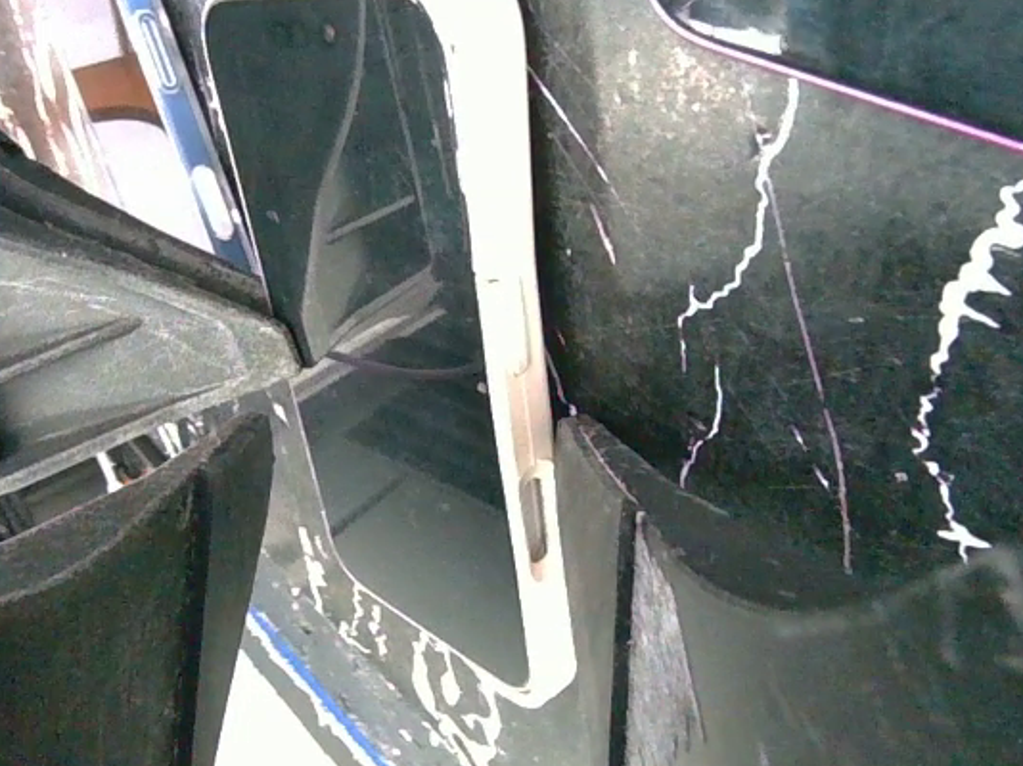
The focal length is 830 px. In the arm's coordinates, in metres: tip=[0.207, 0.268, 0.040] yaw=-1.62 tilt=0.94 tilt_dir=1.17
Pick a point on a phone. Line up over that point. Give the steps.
Phone: at (363, 45)
Going straight down, the gripper lands at: (444, 412)
Offset right in the image ≈ -0.018 m
Offset up in the image ≈ 0.063 m
Image right, in the arm's axes = (cos(yaw), sin(yaw)) = (cos(-1.62), sin(-1.62)) = (-0.049, -0.999)
Image up, in the arm's axes = (-sin(yaw), cos(yaw)) = (0.999, -0.049)
Move = offset right × image right + offset up × image up = -0.018 × (-0.049, -0.999) + 0.063 × (0.999, -0.049) = (0.064, 0.015) m
Goal = tip + move = (0.207, 0.268) + (0.064, 0.015) = (0.271, 0.283) m
Distance to move = √(0.064² + 0.015²) = 0.066 m
Lined up already (within 0.02 m)? 0.066 ≥ 0.02, so no
